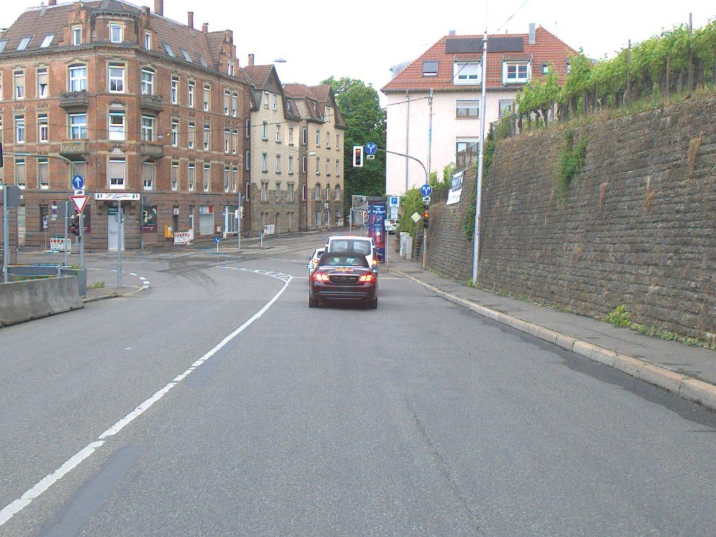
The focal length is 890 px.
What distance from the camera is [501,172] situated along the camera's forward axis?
107 feet

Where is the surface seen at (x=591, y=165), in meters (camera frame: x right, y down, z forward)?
(5.42, -2.29, 20.71)

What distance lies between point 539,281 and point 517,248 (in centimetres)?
371

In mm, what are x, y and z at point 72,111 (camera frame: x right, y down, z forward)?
(-23003, -12036, 70869)

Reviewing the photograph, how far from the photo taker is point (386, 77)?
247 feet

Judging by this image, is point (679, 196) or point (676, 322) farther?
point (679, 196)

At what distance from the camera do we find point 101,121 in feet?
226

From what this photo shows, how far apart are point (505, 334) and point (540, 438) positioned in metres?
9.70

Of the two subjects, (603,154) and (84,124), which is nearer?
(603,154)

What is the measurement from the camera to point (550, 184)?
24.4m

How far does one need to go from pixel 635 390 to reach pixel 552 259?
40.9 feet

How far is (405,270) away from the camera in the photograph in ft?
163

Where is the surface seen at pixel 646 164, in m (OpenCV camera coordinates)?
(5.47, -1.88, 16.93)

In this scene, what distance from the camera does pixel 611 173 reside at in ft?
62.4

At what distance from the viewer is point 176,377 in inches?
405

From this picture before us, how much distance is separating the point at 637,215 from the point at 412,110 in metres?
56.2

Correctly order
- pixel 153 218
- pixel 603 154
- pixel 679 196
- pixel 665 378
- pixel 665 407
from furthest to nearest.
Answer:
pixel 153 218
pixel 603 154
pixel 679 196
pixel 665 378
pixel 665 407

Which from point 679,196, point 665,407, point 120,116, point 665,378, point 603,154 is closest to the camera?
point 665,407

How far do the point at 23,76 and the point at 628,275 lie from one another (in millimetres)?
67526

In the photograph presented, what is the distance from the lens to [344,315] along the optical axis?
20.4 meters

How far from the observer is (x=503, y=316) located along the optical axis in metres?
20.3

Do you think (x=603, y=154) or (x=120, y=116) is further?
(x=120, y=116)

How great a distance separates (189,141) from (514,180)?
2134 inches
